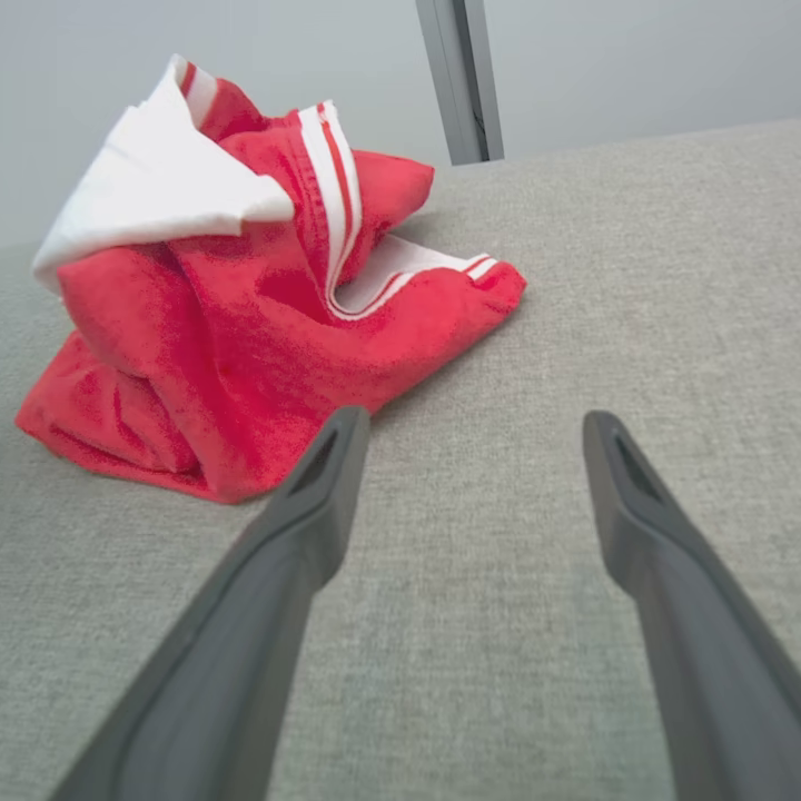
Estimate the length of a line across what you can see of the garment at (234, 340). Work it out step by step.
True size ≈ 13.6 cm
Opposite edges: (143, 480), (357, 151)
Size in pixels = √((357 - 143)² + (480 - 151)²) = 392 px
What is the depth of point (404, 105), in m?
0.605
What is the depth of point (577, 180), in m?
0.292
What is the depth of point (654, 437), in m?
0.155
